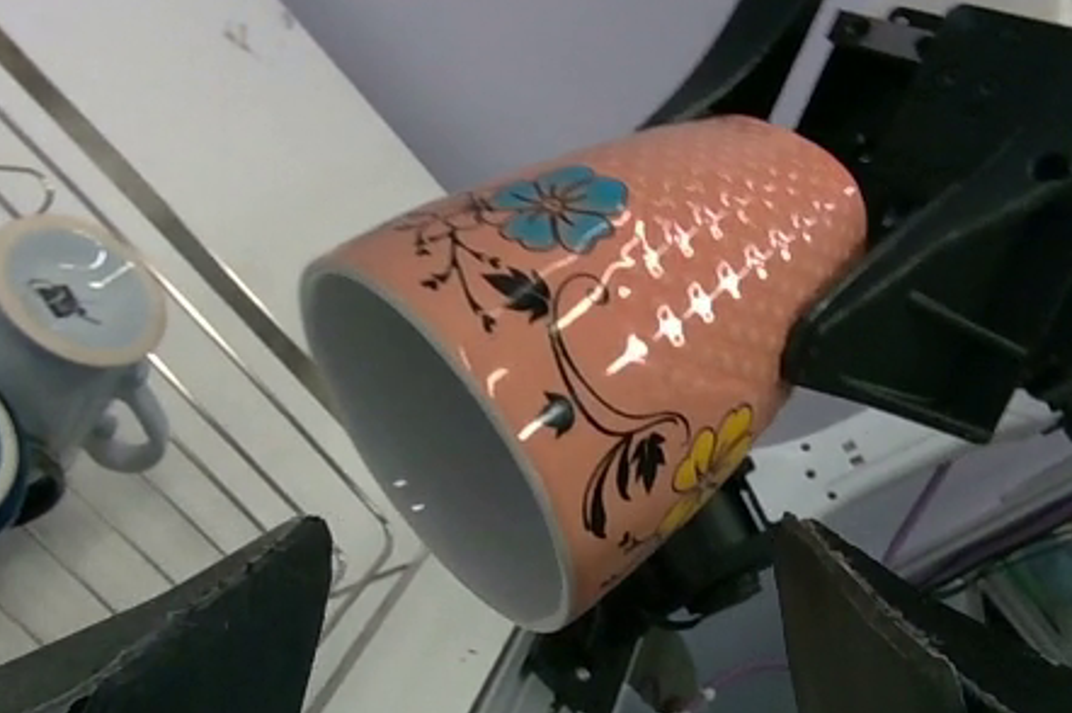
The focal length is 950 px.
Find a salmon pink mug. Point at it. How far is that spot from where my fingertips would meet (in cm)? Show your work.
Where the fingertips would meet: pixel (540, 559), depth ≈ 14.8 cm
Salmon pink mug: pixel (546, 348), depth ≈ 15.2 cm
Forward = object depth - fingertip depth = 15.2 - 14.8 = 0.4 cm
Right of the fingertips ≈ 0.1 cm
Down from the fingertips ≈ -3.3 cm
Total distance = sqrt(forward^2 + right^2 + down^2) = sqrt(0.4^2 + 0.1^2 + (-3.3)^2) = 3.3 cm
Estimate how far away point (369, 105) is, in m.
0.829
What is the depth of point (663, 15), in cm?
78.9
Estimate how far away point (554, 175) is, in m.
0.178
